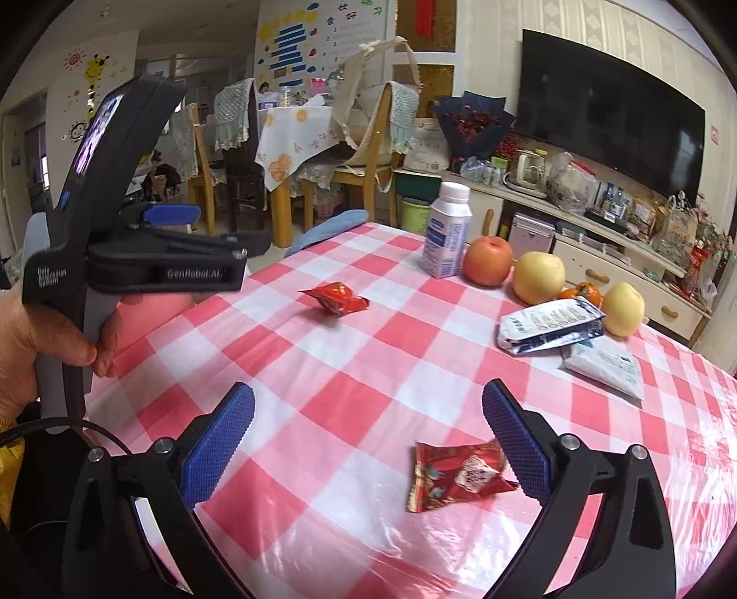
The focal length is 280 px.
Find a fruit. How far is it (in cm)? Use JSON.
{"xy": [538, 277], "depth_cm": 33.5}
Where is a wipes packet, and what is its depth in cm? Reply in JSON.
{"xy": [556, 323], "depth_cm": 27.2}
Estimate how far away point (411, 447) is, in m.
0.193
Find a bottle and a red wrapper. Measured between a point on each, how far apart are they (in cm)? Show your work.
Bottle: pixel (449, 221), depth: about 35.4 cm
Red wrapper: pixel (466, 472), depth: about 15.0 cm
Gap across the image: about 22.1 cm
Depth gap = 35.4 - 15.0 = 20.4 cm
Distance = sqrt(gap across the image^2 + depth gap^2) = sqrt(22.1^2 + 20.4^2) = 30.1 cm
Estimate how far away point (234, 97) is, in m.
1.012
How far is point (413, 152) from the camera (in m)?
1.470
